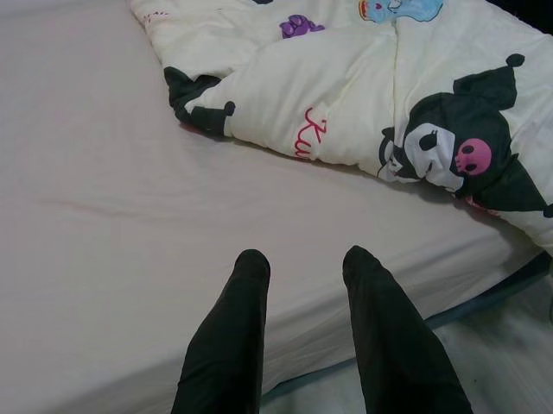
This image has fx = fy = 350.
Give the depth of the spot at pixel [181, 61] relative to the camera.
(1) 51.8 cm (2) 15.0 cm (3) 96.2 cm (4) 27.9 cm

1

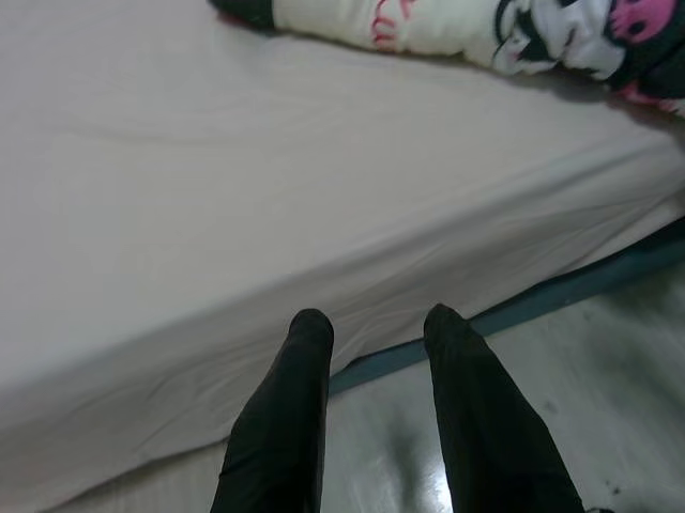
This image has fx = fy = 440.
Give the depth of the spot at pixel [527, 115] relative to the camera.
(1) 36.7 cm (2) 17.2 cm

1

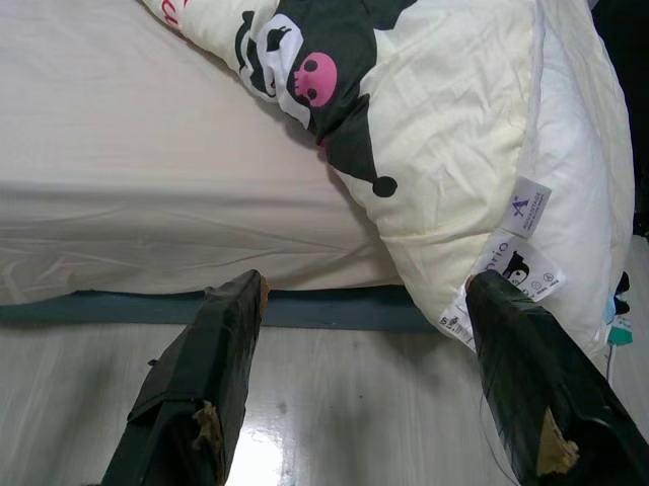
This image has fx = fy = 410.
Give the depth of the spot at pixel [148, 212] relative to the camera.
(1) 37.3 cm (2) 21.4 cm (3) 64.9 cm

1

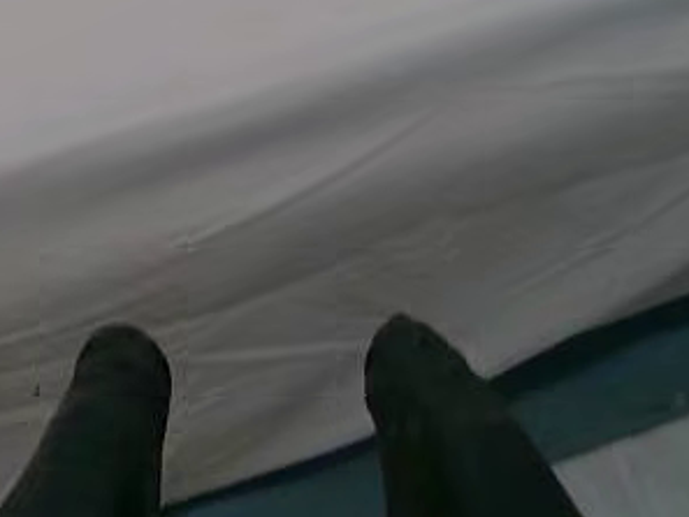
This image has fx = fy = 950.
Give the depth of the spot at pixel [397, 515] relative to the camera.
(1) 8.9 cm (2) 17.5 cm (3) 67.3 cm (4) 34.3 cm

1

